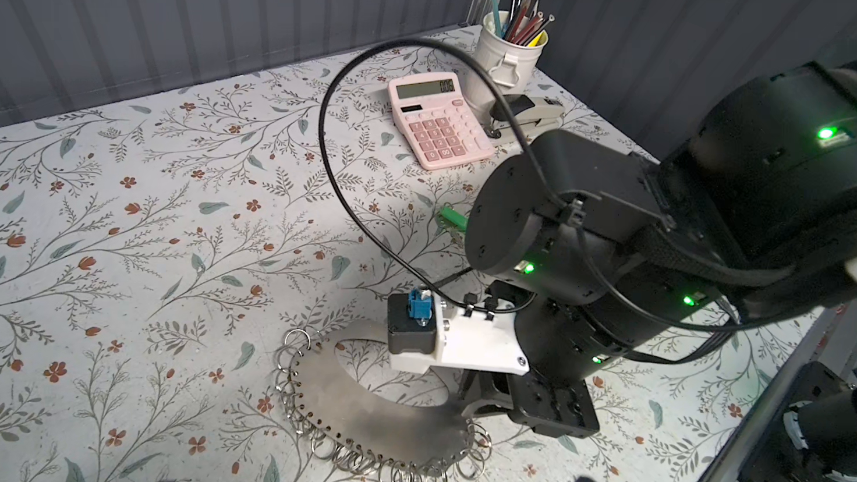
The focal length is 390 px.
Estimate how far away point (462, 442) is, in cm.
34.4
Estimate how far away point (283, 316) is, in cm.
38.6
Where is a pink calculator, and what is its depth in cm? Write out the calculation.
Location: (435, 119)
Edges: (412, 74), (460, 164)
Size in pixels = √((460 - 412)² + (164 - 74)²) = 102 px
Real size ≈ 15.0 cm
Depth = focal length · real size / size in pixels = 390 · 15.0 / 102 = 57.4 cm
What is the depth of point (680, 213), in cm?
18.3
